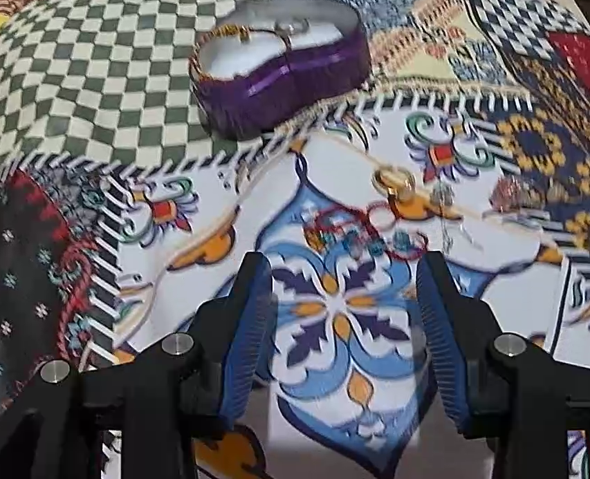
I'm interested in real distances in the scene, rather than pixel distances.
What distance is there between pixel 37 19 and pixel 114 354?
263mm

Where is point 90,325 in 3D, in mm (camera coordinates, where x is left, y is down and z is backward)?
(85, 39, -161)

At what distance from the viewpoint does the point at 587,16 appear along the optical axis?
4.713 feet

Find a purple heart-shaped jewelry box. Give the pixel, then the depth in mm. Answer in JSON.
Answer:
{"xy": [283, 72], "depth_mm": 202}

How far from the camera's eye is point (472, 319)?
0.278ft

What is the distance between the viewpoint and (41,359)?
15.4 cm

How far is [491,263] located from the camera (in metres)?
0.153

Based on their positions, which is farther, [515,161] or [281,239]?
[515,161]

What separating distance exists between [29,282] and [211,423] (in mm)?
146

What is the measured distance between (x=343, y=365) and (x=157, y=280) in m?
0.085

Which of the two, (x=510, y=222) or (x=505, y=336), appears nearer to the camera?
(x=505, y=336)

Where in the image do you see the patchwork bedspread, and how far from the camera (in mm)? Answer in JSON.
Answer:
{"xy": [82, 58], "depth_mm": 246}

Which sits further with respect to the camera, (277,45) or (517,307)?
(277,45)

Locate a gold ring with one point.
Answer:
[395, 182]

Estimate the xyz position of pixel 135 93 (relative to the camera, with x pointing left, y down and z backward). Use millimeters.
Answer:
(103, -87, -244)

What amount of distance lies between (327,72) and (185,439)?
7.40 inches

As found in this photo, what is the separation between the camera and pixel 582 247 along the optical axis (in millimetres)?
151

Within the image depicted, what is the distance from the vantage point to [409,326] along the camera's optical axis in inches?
5.34

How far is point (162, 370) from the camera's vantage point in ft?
0.257

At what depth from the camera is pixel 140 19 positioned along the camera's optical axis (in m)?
0.265
